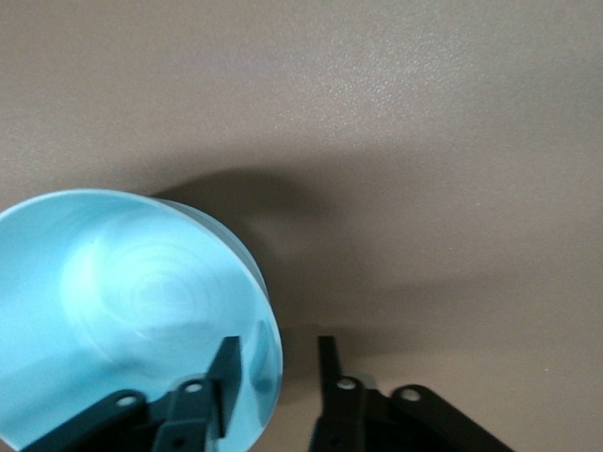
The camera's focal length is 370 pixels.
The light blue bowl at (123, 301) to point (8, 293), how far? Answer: Around 4.4 centimetres
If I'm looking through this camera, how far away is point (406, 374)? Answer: Around 17.5 centimetres
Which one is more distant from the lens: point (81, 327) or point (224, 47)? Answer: Point (81, 327)
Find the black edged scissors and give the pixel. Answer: Not in this picture
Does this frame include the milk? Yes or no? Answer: No
